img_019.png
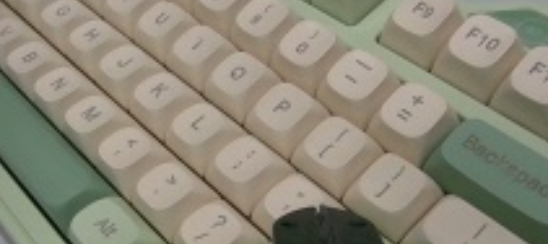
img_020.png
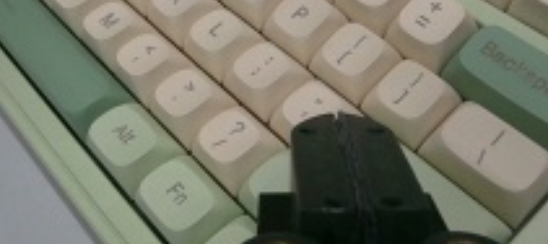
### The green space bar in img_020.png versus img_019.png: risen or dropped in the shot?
risen

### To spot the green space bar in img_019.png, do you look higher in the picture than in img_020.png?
no

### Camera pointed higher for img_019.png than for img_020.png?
yes

